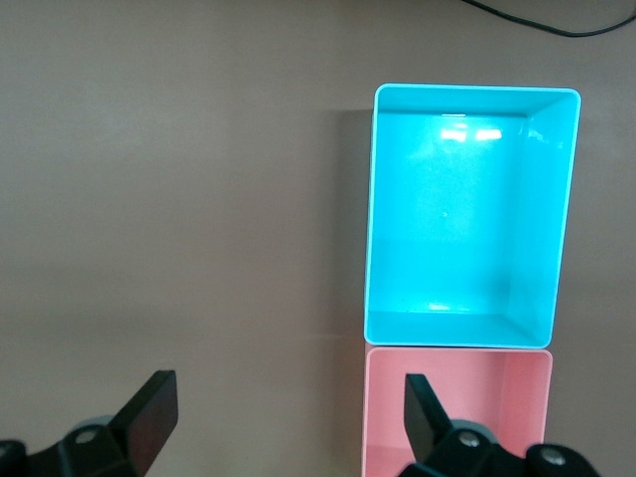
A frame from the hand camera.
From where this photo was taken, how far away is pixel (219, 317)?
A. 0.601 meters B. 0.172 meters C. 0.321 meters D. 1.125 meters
A. 0.601 meters
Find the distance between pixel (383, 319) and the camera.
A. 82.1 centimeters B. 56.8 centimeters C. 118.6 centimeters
B. 56.8 centimeters
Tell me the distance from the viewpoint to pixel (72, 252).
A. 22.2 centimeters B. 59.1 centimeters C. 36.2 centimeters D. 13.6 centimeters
B. 59.1 centimeters
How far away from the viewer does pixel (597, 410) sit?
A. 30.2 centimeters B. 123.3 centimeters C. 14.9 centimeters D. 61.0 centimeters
D. 61.0 centimeters
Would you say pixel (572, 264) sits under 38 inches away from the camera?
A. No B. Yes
B. Yes
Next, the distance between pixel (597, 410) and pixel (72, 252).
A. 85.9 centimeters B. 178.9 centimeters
A. 85.9 centimeters
